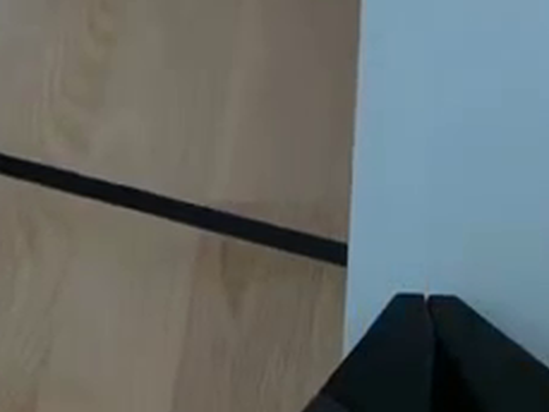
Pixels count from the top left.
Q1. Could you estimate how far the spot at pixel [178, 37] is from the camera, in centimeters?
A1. Approx. 24.2 centimeters.

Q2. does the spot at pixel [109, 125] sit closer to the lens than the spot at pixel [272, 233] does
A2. No.

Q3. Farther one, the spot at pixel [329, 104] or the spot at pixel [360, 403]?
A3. The spot at pixel [329, 104].

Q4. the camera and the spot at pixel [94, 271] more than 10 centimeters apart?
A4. Yes.

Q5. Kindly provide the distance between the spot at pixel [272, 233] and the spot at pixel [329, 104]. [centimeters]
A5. Approx. 3.8 centimeters.

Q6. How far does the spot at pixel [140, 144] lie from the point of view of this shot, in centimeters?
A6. Approx. 23.5 centimeters.

